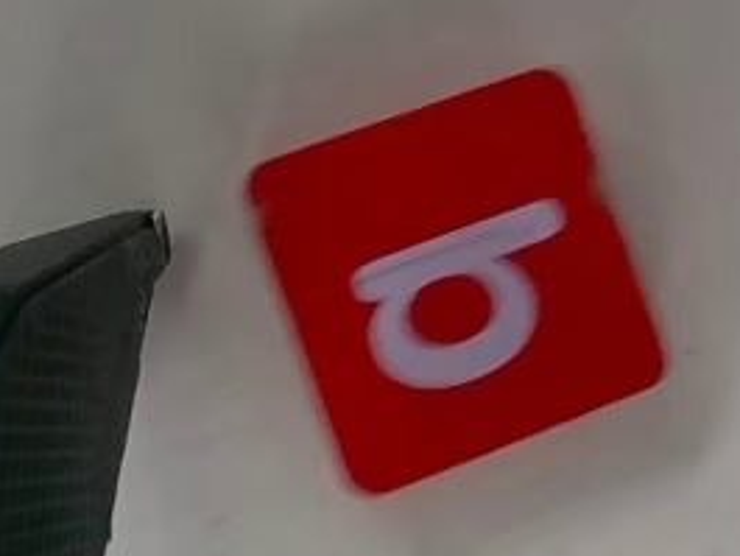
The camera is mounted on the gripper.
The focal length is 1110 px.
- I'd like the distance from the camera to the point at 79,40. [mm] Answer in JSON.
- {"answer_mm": 110}
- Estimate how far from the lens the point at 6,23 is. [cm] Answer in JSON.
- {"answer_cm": 11.0}
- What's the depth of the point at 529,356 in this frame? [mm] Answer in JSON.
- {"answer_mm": 101}
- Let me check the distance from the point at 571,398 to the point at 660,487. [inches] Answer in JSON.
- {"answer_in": 0.8}
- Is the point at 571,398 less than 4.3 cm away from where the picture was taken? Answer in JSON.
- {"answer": false}
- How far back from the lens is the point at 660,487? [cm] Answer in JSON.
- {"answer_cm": 11.6}
